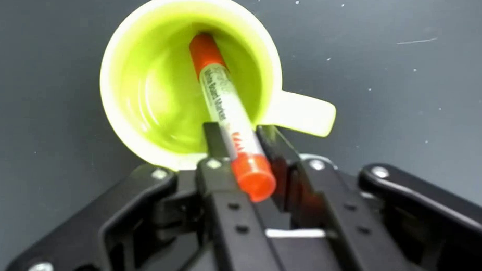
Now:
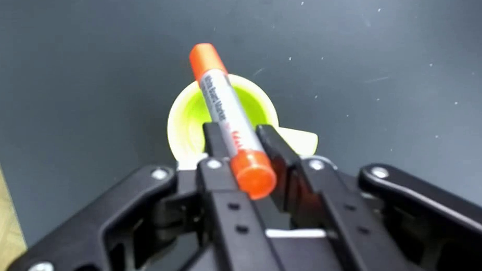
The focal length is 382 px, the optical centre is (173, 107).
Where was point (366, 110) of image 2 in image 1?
[396, 83]
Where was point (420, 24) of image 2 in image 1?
out of view
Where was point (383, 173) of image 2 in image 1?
on the gripper
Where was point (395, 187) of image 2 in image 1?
on the gripper
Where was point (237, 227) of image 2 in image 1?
on the gripper
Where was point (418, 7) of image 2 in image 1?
out of view
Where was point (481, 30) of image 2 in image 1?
out of view
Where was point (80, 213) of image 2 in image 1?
on the gripper
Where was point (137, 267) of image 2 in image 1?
on the gripper
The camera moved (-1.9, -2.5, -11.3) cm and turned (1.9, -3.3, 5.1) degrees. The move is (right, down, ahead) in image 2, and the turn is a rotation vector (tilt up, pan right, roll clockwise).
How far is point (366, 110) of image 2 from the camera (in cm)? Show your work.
Match in image 1: (396, 83)
Lens distortion: small
Corrected for the turn = (396, 83) rotated by (-1.9, 3.3, -5.1) degrees = (423, 74)
Shift in x = 423 - 366 = 57 px
Pixels from centre = 423 - 173 = 250 px
Depth = (focal length × move right - pixels from centre × move ahead) / shift = (382 × (-1.9) - 250 × (-11.3)) / 57 = (-725.8 - (-2825)) / 57 = 2099.2 / 57 = 36.8 cm
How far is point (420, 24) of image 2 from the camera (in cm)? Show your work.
Match in image 1: out of view, so can't triangulate
Depth by eye ≈ 36.0 cm
